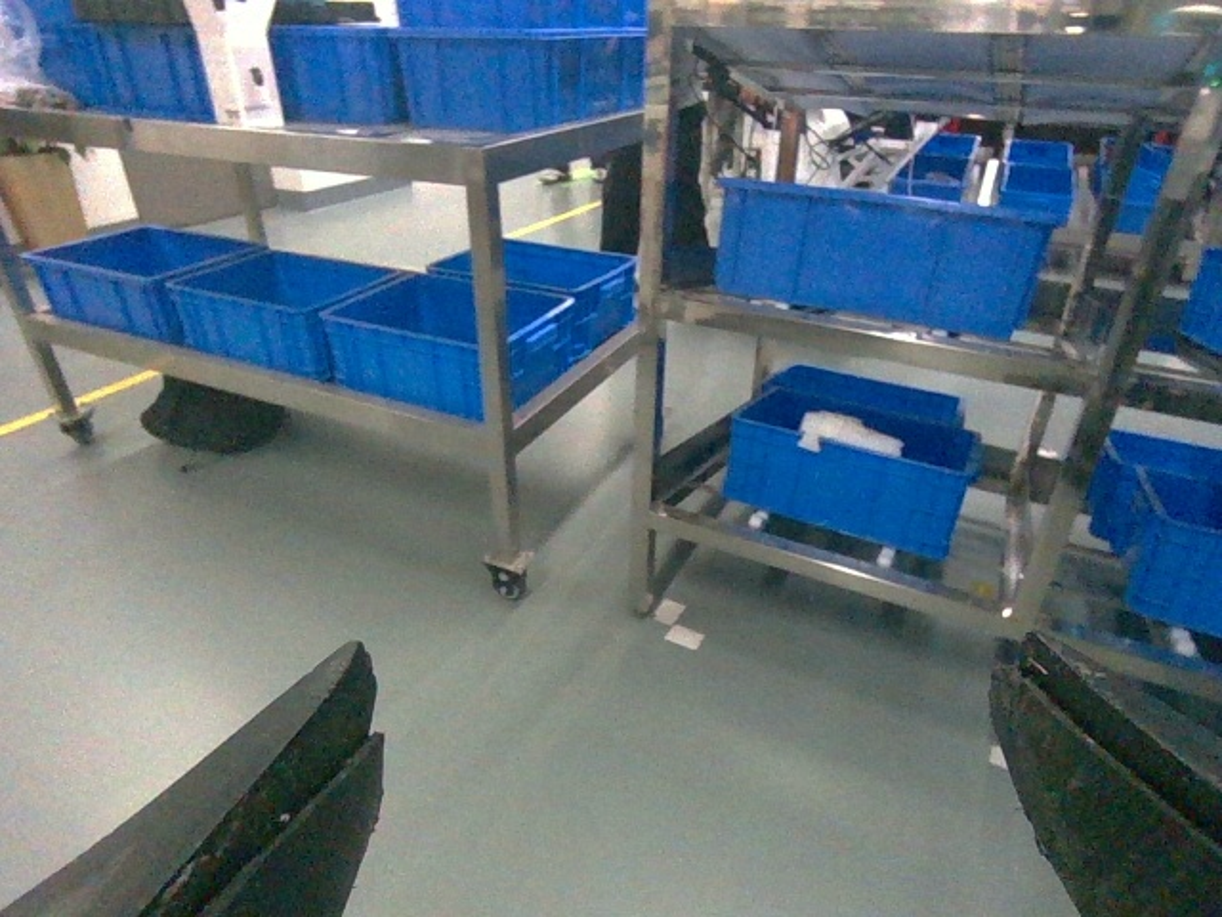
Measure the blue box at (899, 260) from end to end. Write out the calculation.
True size ≈ 44.9 cm
Endpoints: (723, 237), (1037, 278)
Size in pixels = √((1037 - 723)² + (278 - 237)²) = 317 px
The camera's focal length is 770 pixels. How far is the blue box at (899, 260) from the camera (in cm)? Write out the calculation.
Depth = focal length · true size / size in pixels = 770 · 44.9 / 317 = 109.1 cm
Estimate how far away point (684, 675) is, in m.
1.454
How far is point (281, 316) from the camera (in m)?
1.600
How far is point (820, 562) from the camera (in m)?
1.328
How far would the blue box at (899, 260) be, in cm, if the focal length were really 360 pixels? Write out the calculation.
Depth = focal length · true size / size in pixels = 360 · 44.9 / 317 = 51.0 cm
